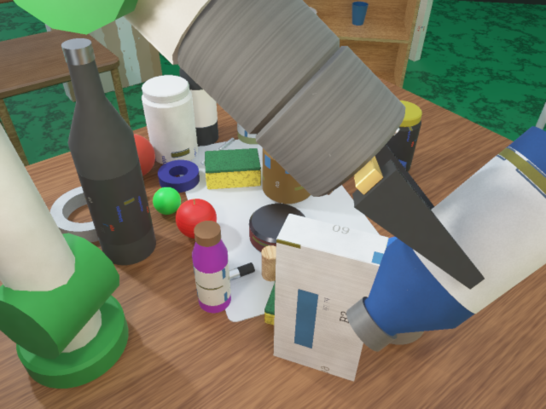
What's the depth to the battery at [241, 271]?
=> around 0.631 m
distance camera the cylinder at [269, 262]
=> around 0.609 m
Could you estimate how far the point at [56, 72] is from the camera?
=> around 1.530 m
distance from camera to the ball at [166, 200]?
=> around 0.709 m
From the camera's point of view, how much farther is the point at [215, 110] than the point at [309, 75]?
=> around 0.648 m
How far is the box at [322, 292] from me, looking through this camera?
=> around 0.450 m
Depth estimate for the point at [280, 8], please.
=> around 0.210 m
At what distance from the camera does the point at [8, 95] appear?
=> around 1.449 m
